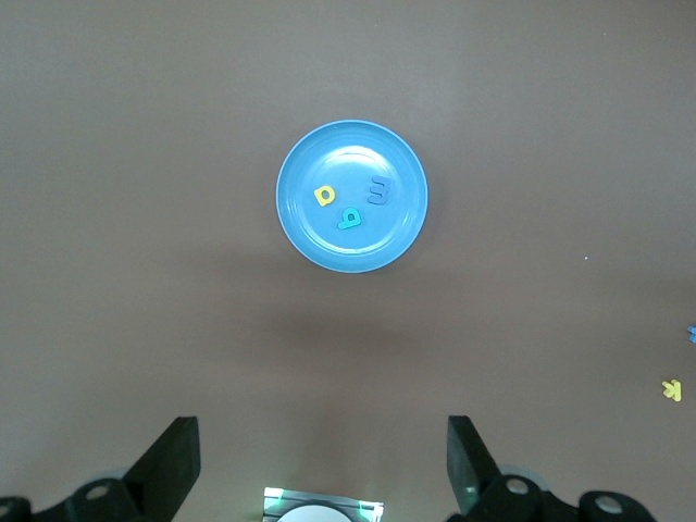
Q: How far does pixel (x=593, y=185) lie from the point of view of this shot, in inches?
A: About 22.2 inches.
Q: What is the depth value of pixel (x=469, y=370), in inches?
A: About 24.6 inches.
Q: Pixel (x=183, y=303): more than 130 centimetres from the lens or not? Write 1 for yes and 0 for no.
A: 0
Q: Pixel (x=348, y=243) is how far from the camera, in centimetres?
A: About 57.8 centimetres.
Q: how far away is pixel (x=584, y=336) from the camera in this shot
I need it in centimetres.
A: About 61.3 centimetres.
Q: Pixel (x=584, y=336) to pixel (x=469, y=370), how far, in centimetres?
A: About 17.5 centimetres.
